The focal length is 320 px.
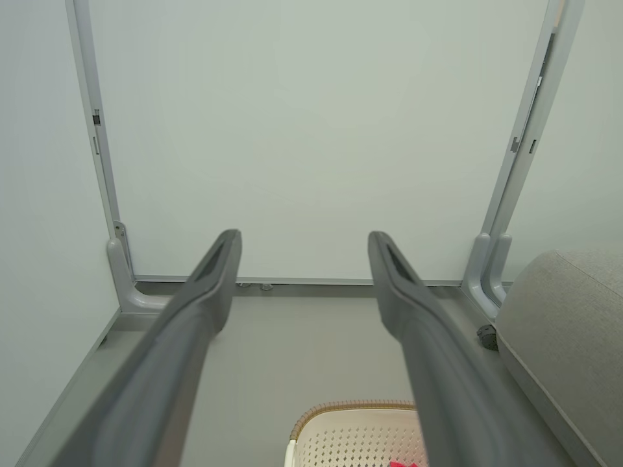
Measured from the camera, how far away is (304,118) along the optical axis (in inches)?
27.99

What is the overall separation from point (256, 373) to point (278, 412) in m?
0.102

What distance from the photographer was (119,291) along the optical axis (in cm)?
69.6

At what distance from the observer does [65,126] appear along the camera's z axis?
48.6cm

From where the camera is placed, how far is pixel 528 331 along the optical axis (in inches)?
24.72

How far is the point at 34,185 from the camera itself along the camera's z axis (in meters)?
0.428

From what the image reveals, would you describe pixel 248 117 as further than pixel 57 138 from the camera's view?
Yes

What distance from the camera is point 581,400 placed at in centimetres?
51.0

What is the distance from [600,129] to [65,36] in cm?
117.6

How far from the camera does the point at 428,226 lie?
871 millimetres

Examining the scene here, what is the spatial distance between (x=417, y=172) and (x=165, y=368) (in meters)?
0.814

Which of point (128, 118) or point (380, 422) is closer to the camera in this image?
point (380, 422)

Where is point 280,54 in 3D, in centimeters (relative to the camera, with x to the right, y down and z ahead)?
(-6.4, -37.6, 64.7)

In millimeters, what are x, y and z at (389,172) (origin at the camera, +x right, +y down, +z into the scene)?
(191, -152, 792)

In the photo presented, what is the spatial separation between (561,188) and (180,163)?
98.8 centimetres

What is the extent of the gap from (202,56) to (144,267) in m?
0.551

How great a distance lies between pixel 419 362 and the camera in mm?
74

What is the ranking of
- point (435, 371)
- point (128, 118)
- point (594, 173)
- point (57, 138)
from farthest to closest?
point (594, 173) > point (128, 118) > point (57, 138) > point (435, 371)

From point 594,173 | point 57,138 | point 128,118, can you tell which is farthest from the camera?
point 594,173

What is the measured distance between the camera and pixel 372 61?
0.675m

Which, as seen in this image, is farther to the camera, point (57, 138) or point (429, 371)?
point (57, 138)

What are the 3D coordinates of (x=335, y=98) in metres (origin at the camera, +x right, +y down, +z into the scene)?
(0.054, -0.300, 0.701)

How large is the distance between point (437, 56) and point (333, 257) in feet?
1.772
